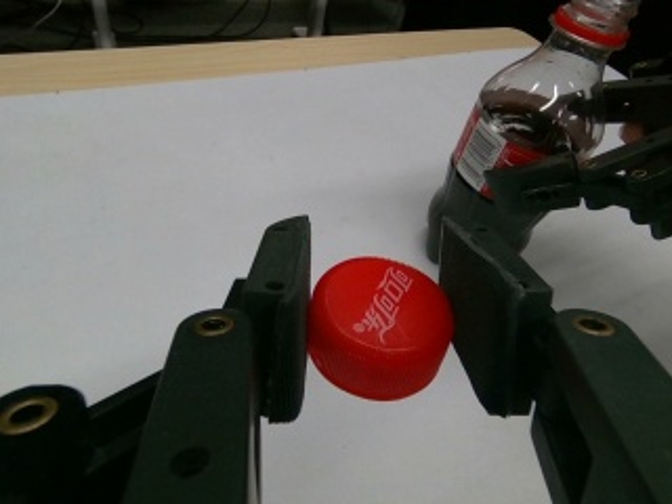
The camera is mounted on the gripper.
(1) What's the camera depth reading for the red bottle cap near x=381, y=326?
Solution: 9.0 cm
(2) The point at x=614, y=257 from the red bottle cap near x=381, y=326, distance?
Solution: 29.8 cm
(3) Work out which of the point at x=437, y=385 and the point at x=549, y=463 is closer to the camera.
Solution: the point at x=549, y=463
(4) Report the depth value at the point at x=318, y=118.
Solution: 36.1 cm
